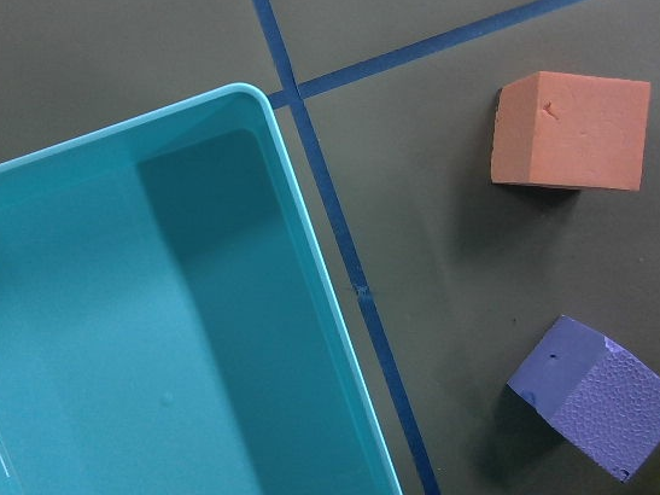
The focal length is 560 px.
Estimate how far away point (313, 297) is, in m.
0.36
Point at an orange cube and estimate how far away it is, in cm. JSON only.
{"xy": [570, 132], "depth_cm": 30.4}
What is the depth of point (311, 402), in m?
0.37
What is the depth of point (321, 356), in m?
0.37
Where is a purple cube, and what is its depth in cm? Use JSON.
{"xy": [594, 397], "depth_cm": 31.5}
